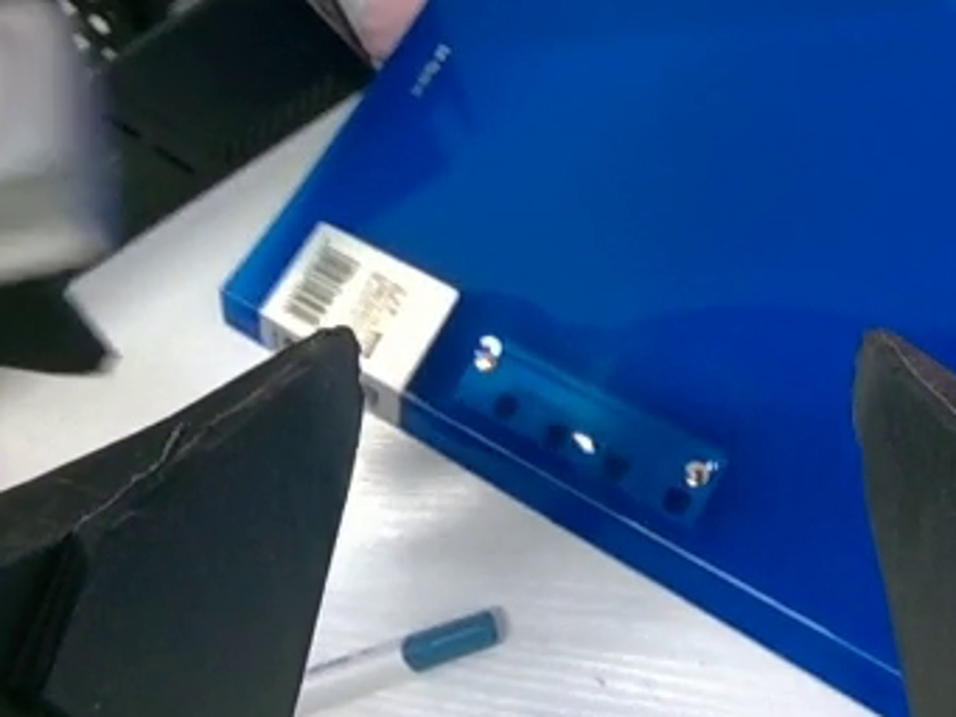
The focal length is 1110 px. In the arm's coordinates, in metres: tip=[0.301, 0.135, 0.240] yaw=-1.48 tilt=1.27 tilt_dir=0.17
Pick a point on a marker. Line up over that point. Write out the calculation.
Marker: at (357, 673)
Spot straight below the gripper: (814, 536)
Error right in the picture ~ -0.159 m
Error up in the picture ~ -0.042 m
Picture right, in the arm's axes = (cos(yaw), sin(yaw)) = (cos(-1.48), sin(-1.48)) = (0.091, -0.996)
Picture up, in the arm's axes = (-sin(yaw), cos(yaw)) = (0.996, 0.091)
Move = error right * picture right + error up * picture up = -0.159 * (0.091, -0.996) + (-0.042) * (0.996, 0.091) = (-0.056, 0.155) m
Target = tip + move = (0.301, 0.135) + (-0.056, 0.155) = (0.245, 0.290) m
Length of the move = sqrt((-0.056)**2 + 0.155**2) = 0.165 m
Lined up already (within 0.02 m)? 0.165 >= 0.02, so no
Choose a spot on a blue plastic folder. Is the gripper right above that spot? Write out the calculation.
Blue plastic folder: at (682, 138)
Spot straight below the gripper: (814, 536)
Error right in the picture ~ -0.042 m
Error up in the picture ~ 0.146 m
Picture right, in the arm's axes = (cos(yaw), sin(yaw)) = (cos(-1.48), sin(-1.48)) = (0.091, -0.996)
Picture up, in the arm's axes = (-sin(yaw), cos(yaw)) = (0.996, 0.091)
Move = error right * picture right + error up * picture up = -0.042 * (0.091, -0.996) + 0.146 * (0.996, 0.091) = (0.142, 0.055) m
Target = tip + move = (0.301, 0.135) + (0.142, 0.055) = (0.443, 0.190) m
Length of the move = sqrt(0.142**2 + 0.055**2) = 0.152 m
Lined up (within 0.02 m)? 0.152 >= 0.02, so no
